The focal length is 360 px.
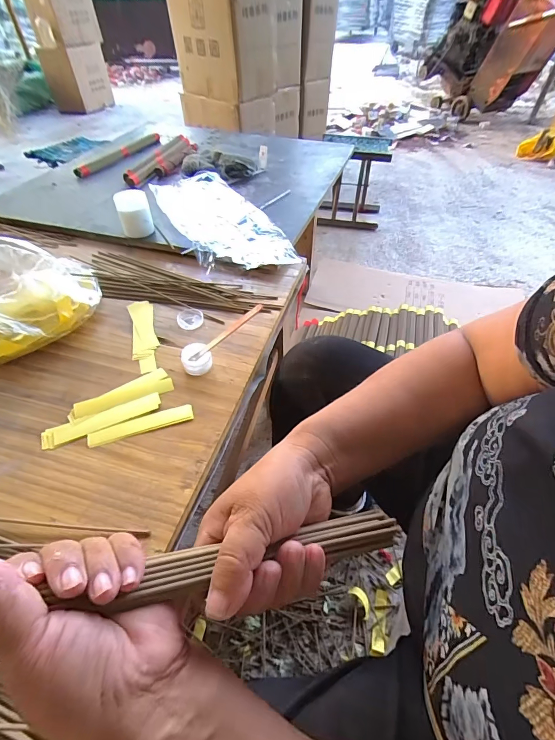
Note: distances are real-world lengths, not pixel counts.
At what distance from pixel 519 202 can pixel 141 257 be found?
1876 mm

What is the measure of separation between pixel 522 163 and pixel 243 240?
220.5 centimetres

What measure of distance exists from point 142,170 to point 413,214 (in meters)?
1.30

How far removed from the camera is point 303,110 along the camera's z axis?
1915mm

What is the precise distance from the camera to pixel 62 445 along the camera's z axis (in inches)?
14.95

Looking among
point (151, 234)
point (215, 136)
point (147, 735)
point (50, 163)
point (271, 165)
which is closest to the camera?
point (147, 735)

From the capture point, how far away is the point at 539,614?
5.93 inches

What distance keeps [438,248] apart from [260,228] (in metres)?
1.09

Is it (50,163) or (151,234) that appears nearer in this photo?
(151,234)

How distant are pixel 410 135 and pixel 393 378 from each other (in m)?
2.66

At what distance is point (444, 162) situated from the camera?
2.06 meters

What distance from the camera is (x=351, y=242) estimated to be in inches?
58.85

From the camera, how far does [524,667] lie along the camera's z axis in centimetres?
14.9

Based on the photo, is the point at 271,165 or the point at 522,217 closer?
the point at 271,165

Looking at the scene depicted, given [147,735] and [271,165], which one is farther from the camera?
[271,165]

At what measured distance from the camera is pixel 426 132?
234.9 cm

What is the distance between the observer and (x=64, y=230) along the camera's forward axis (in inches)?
27.01

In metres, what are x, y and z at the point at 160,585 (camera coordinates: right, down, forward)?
(-0.063, 0.116, 0.191)

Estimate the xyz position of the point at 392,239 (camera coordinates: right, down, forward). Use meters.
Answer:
(0.488, -0.551, 1.507)

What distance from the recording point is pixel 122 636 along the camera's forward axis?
17.3 cm

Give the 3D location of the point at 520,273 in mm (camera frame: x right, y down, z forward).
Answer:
(902, -358, 1322)

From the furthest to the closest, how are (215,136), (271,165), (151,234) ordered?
(215,136)
(271,165)
(151,234)

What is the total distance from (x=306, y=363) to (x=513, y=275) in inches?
49.96
